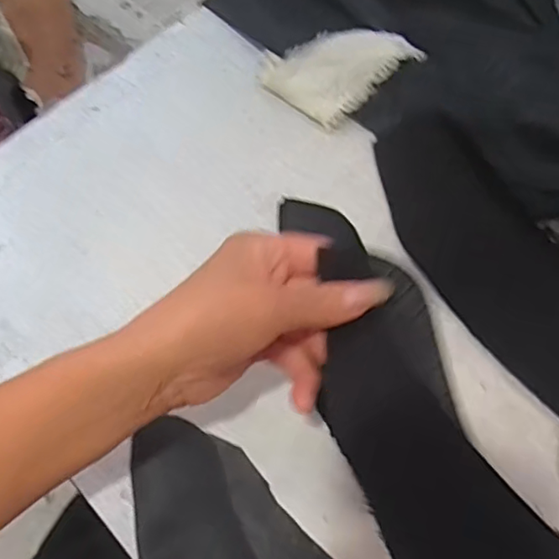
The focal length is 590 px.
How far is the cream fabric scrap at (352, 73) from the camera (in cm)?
42.6
